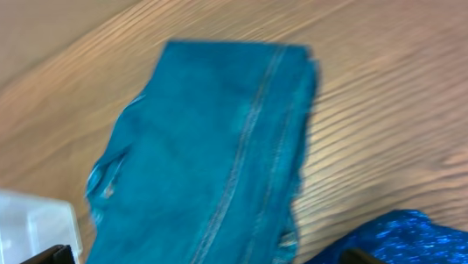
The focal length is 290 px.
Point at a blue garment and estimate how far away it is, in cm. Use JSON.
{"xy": [194, 180], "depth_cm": 29.2}
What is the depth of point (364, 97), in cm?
31.3
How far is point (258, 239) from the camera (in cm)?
27.2
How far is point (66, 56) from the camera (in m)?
0.442
